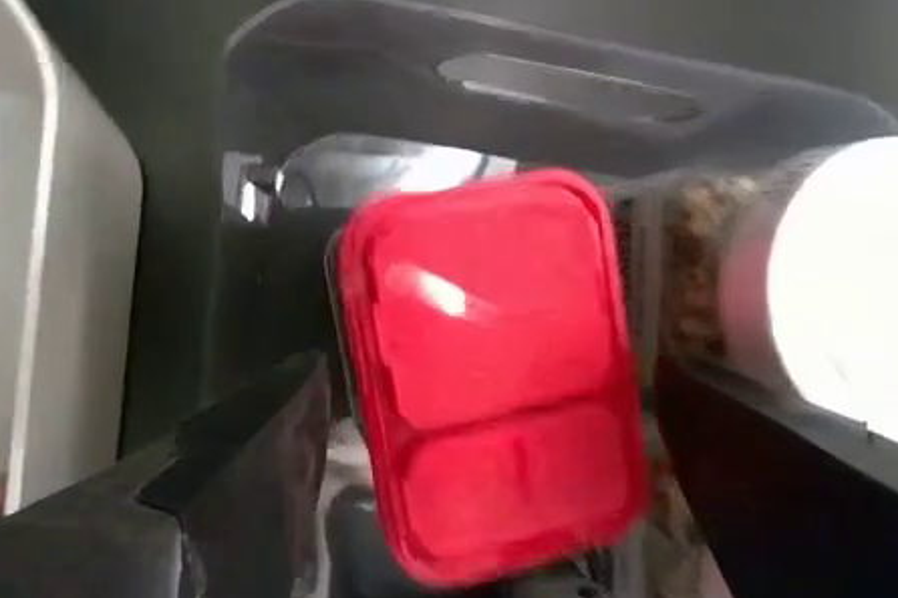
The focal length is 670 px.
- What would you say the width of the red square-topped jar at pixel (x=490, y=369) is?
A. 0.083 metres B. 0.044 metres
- B
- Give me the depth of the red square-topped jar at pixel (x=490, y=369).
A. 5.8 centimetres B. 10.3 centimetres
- B
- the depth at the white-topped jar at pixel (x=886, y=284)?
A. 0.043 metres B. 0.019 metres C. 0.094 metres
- C
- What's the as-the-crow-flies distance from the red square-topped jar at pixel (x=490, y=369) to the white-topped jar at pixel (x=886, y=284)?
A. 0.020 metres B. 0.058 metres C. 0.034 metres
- B
